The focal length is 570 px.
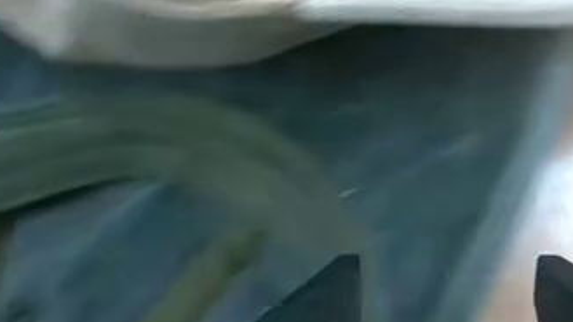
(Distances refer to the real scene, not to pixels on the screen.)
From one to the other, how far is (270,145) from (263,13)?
0.067 metres

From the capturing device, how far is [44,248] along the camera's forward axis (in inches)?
7.30

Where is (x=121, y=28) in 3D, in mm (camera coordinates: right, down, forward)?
(-34, -28, 129)

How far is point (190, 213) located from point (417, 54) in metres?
0.085

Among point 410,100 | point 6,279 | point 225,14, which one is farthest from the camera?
point 6,279

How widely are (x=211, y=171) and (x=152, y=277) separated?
36 millimetres

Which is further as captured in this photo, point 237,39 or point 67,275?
point 67,275

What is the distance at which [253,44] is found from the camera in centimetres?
13.9

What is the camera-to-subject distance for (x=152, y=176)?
0.192 meters

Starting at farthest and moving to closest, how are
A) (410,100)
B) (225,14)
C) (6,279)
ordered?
(6,279), (410,100), (225,14)

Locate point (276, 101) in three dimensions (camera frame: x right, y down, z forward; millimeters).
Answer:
(-2, -19, 185)

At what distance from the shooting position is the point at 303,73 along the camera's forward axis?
183 millimetres

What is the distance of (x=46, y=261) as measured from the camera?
18.3 centimetres

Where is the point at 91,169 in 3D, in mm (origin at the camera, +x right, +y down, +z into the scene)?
(-60, 3, 192)

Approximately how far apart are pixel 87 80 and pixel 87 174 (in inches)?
1.15

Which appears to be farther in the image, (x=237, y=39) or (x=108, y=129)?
(x=108, y=129)

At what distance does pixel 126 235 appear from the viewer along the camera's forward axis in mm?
185

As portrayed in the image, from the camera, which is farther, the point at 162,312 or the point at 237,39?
the point at 162,312

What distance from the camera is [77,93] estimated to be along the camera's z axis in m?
0.188

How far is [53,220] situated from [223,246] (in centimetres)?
5.4

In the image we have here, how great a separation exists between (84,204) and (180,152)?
0.111ft

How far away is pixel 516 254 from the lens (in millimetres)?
156

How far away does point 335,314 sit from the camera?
80mm
